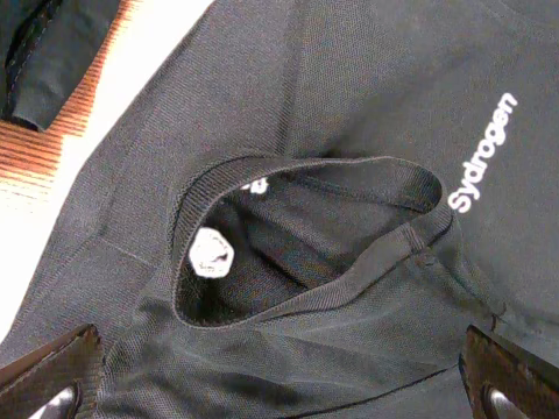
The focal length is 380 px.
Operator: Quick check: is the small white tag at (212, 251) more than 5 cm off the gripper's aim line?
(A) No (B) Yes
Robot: A
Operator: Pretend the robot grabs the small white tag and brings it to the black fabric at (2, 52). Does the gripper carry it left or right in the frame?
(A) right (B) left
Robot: B
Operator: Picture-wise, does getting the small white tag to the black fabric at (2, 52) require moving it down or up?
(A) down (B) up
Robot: B
